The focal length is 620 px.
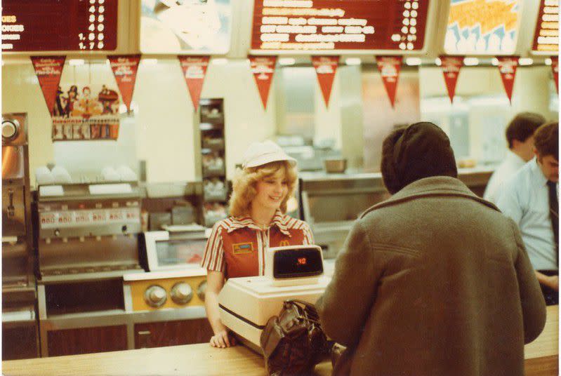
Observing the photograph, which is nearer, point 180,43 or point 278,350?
point 278,350

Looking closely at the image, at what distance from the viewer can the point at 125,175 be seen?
4402 millimetres

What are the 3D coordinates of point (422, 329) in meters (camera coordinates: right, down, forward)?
(0.37, 0.37, 1.62)

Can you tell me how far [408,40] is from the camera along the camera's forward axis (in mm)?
3682

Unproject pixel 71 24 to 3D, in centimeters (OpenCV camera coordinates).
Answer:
(-107, -84, 320)

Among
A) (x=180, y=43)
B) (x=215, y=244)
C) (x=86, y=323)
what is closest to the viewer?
(x=215, y=244)

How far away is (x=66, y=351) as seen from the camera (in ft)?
13.5

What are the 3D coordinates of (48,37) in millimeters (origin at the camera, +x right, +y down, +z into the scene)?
(-1180, -767, 3182)

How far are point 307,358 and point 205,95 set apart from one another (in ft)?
19.0

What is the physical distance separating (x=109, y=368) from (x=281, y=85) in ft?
18.2

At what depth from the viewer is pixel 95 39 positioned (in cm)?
323

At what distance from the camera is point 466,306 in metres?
1.63

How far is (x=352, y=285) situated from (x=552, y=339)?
50.2 inches

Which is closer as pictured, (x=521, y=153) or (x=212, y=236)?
(x=212, y=236)

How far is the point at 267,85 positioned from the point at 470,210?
2.03 metres

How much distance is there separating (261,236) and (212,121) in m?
2.84

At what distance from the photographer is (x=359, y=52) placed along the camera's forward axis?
359cm

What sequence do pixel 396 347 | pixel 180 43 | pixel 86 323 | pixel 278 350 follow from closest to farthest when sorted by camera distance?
pixel 396 347 < pixel 278 350 < pixel 180 43 < pixel 86 323

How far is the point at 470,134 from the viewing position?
9758 millimetres

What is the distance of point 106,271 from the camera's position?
4.21 m

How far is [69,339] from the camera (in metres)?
4.10

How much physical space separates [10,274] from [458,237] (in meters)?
3.32
